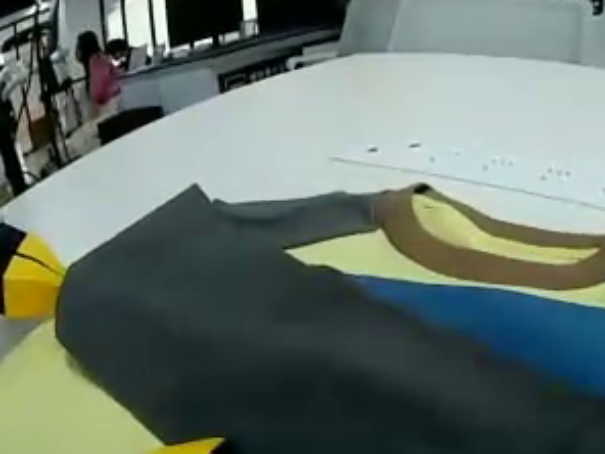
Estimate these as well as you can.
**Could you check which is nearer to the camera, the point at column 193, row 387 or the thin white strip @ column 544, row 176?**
the point at column 193, row 387

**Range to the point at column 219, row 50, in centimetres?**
roughly 228.6 cm

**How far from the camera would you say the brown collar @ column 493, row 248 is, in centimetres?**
roughly 18.3 cm

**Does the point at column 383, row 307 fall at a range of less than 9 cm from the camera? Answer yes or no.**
no

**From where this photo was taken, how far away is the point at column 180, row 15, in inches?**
roughly 100.1 in

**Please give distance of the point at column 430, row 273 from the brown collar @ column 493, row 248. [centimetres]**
roughly 3.4 cm

